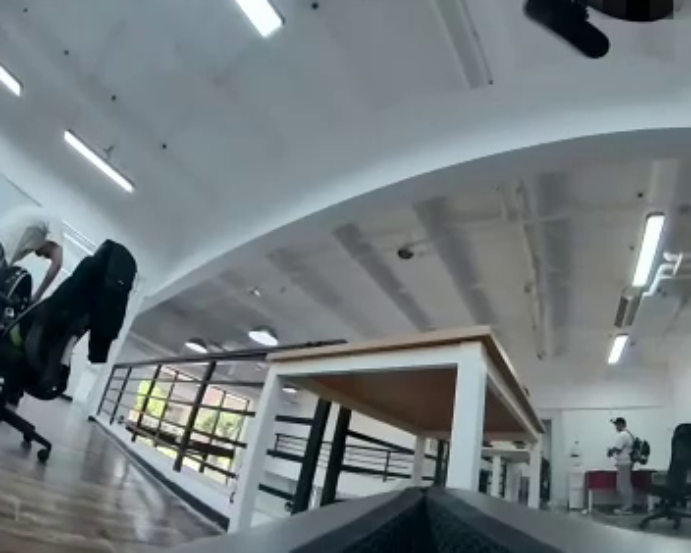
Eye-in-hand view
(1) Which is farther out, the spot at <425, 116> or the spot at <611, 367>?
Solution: the spot at <611, 367>
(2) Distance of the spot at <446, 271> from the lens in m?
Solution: around 10.86 m
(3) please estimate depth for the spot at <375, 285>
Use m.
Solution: around 13.22 m
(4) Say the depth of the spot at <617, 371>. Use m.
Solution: around 10.31 m
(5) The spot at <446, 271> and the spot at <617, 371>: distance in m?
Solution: around 10.75 m
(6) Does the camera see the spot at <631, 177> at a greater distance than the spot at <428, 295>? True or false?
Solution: false
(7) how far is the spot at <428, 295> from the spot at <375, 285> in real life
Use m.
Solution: around 2.40 m
